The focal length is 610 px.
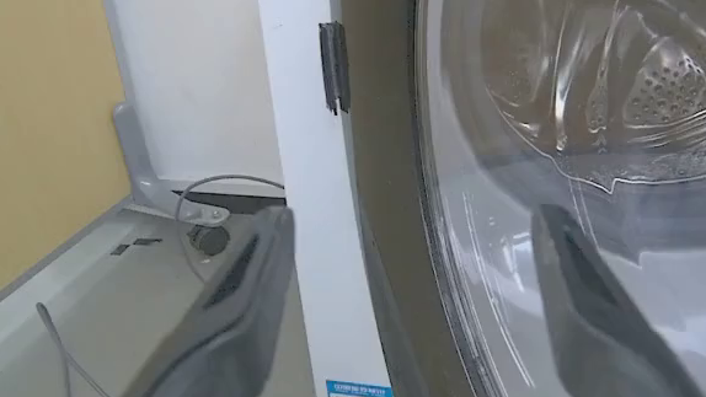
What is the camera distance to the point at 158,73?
1109mm

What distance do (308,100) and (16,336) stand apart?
0.756 m

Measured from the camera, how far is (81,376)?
2.866 ft

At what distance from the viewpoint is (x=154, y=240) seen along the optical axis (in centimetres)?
118.1

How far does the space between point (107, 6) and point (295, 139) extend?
28.85 inches

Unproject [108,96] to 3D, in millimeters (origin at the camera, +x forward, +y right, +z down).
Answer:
(1081, -417, -175)

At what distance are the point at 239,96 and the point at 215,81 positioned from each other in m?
0.048

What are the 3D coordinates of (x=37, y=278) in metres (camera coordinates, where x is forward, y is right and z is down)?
(1.006, -0.495, 0.126)

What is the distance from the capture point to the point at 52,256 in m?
1.013

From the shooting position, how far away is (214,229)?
1.122 metres

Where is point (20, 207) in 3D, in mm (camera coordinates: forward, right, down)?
(947, -491, 13)

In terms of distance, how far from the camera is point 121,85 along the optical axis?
3.625ft

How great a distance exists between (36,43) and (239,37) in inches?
11.60

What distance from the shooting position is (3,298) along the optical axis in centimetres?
94.0

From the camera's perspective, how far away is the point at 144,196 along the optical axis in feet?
3.837

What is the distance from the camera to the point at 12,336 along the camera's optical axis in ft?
3.177

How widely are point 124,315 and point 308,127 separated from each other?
25.78 inches
